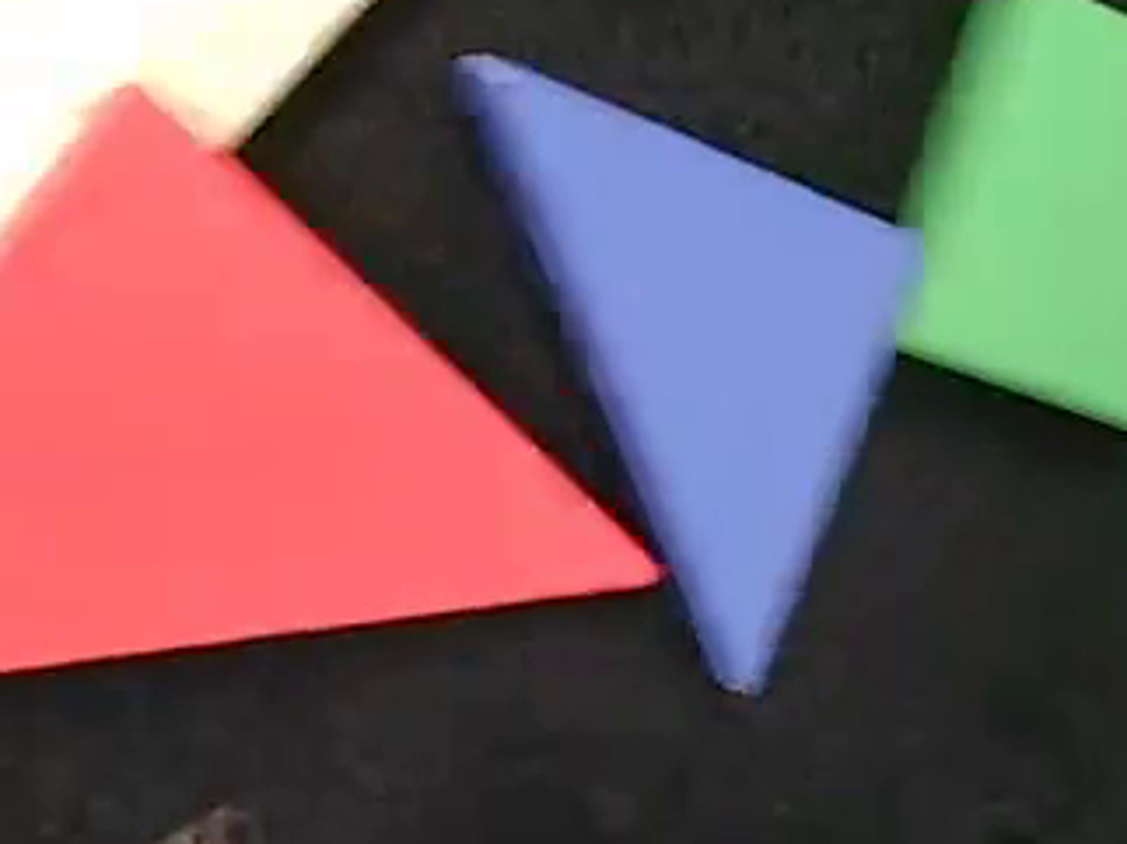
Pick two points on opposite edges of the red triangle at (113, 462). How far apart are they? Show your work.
Real size ≈ 4.3 cm
Opposite edges: (72, 153), (139, 649)
Apparent size = √((139 − 72)² + (649 − 153)²) = 501 px
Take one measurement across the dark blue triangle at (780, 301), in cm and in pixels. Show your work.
Real size ≈ 3.5 cm
Opposite edges: (592, 383), (913, 244)
Apparent size = √((913 − 592)² + (383 − 244)²) = 350 px
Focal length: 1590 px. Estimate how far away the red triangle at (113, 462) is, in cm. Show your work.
Distance from the camera = focal length × real size ÷ apparent size = 1590 × 4.3 ÷ 501 = 13.6 cm
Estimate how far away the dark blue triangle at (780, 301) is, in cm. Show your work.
Distance from the camera = focal length × real size ÷ apparent size = 1590 × 3.5 ÷ 350 = 15.9 cm
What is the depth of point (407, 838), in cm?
17.2
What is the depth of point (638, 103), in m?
0.157
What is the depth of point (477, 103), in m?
0.152
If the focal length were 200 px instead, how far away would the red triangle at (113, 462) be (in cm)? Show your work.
Distance from the camera = focal length × real size ÷ apparent size = 200 × 4.3 ÷ 501 = 1.7 cm
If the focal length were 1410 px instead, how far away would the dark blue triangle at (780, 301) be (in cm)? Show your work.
Distance from the camera = focal length × real size ÷ apparent size = 1410 × 3.5 ÷ 350 = 14.1 cm
